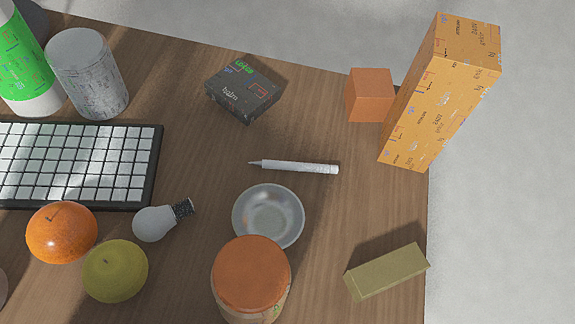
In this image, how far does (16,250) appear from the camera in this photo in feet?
1.508

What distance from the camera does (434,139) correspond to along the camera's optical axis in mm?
491

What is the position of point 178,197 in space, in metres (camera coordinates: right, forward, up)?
(-0.143, 0.510, -0.047)

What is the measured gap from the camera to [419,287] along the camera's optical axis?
47.5cm

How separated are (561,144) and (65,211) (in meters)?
1.834

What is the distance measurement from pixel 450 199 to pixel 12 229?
135.6 cm

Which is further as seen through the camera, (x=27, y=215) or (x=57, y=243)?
(x=27, y=215)

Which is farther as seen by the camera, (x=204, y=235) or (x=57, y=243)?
(x=204, y=235)

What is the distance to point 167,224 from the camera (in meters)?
0.460

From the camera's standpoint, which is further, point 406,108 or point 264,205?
point 264,205

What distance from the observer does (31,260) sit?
45.5 centimetres

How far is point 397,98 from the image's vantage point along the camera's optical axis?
1.731ft

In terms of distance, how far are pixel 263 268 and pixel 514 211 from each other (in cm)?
138.7

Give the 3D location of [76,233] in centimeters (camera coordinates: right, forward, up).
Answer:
(-22.8, 42.0, -7.7)

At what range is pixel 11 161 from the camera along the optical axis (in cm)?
50.2

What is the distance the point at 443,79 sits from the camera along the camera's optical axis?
0.408 m

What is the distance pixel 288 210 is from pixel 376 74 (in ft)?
0.784

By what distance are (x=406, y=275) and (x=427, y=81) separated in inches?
8.62

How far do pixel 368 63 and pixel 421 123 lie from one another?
54.15 inches

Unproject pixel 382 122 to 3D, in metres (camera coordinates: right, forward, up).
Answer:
(0.146, 0.600, 0.061)

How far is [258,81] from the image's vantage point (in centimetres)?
58.6
